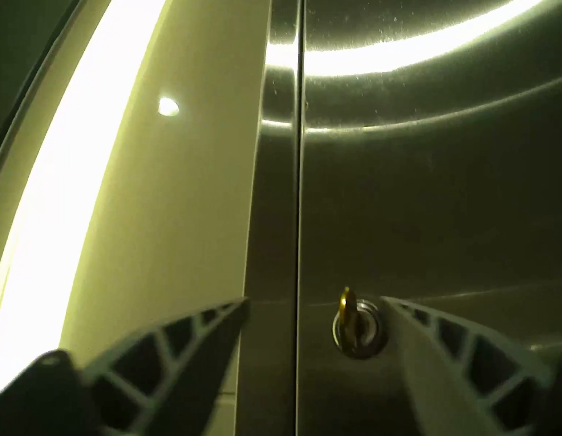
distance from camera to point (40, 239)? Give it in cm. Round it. 22
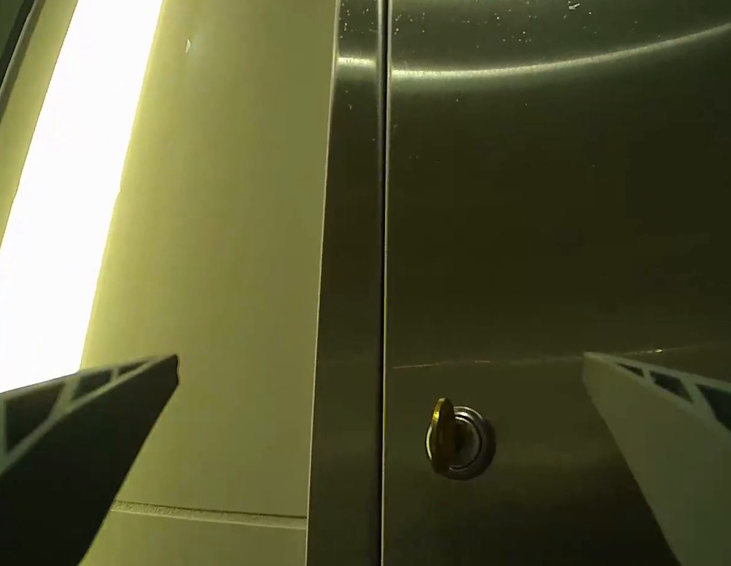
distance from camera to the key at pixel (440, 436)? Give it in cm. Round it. 18
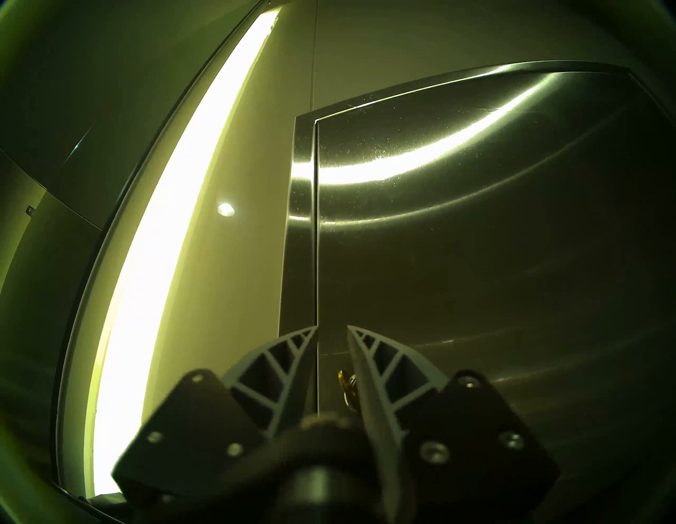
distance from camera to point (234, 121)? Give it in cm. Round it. 35
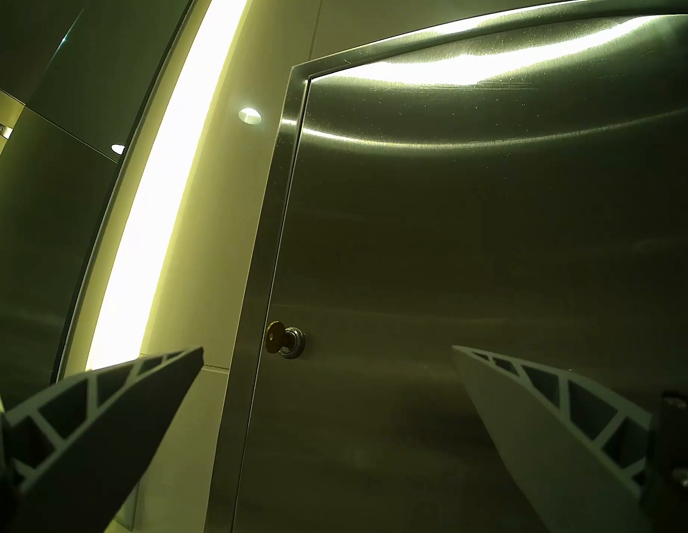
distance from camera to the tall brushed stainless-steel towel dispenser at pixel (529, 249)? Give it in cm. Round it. 21
